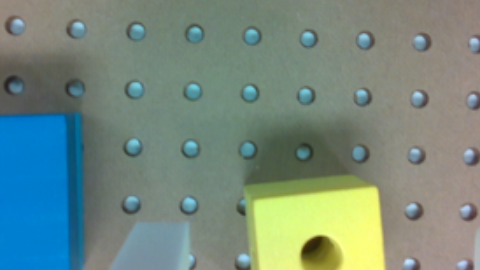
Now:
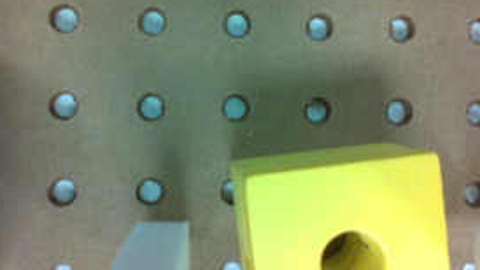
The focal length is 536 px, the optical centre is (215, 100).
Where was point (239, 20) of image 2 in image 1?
[251, 89]
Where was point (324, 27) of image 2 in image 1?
[310, 94]
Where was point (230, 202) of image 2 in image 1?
[243, 213]
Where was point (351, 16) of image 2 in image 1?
[328, 88]
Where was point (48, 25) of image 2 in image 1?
[124, 94]
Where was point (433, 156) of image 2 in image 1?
[374, 189]
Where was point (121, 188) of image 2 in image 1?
[170, 203]
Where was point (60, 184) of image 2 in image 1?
[129, 199]
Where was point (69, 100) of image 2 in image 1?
[136, 143]
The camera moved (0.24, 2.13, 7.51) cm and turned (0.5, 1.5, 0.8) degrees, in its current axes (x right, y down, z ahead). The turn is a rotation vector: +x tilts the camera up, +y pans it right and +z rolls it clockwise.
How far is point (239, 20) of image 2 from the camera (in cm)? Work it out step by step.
Match in image 1: (251, 89)
Lens distortion: small
Without the rotation = (251, 89) rotated by (-0.5, -1.5, -0.8) degrees = (237, 93)
Disparity in y = 93 - 20 = 73 px
Pixels from centre = 93 - 100 = -7 px
Depth = (focal length * move down - pixels from centre * move ahead) / disparity = (536 * 2.13 - (-7) * 7.51) / 73 = (1141.68 - (-52.57)) / 73 = 1194.25 / 73 = 16.4 cm
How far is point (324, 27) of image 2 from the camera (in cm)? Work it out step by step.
Match in image 1: (310, 94)
Lens distortion: small
Without the rotation = (310, 94) rotated by (-0.5, -1.5, -0.8) degrees = (296, 97)
Disparity in y = 97 - 27 = 70 px
Pixels from centre = 97 - 100 = -3 px
Depth = (focal length * move down - pixels from centre * move ahead) / disparity = (536 * 2.13 - (-3) * 7.51) / 70 = (1141.68 - (-22.53)) / 70 = 1164.21 / 70 = 16.6 cm
